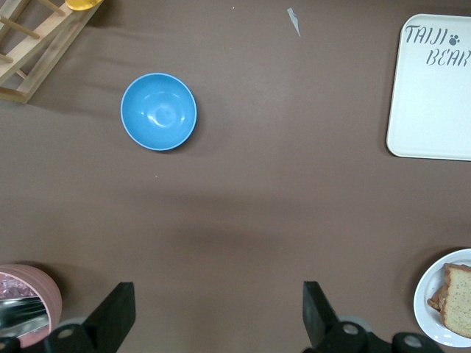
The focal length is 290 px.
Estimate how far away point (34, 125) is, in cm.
55.1
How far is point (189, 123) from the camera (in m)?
0.53
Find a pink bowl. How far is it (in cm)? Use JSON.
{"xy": [40, 282], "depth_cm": 52.6}
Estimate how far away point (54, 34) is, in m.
0.48
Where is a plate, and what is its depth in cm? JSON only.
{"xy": [427, 316], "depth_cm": 60.5}
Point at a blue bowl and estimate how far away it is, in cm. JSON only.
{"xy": [157, 103], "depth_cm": 53.4}
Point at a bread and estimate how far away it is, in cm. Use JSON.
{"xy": [452, 299], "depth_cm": 56.1}
